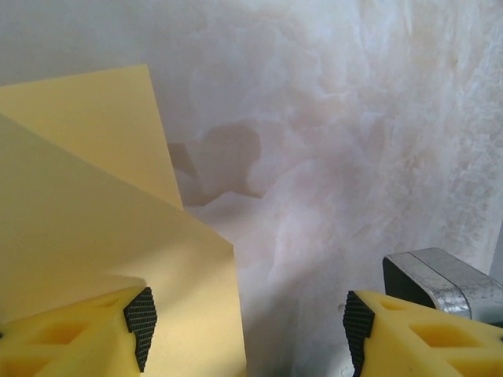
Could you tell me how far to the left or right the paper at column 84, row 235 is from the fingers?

1.6 inches to the left

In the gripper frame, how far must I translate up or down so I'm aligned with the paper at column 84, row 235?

1.1 inches up

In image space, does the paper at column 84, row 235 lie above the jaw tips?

yes

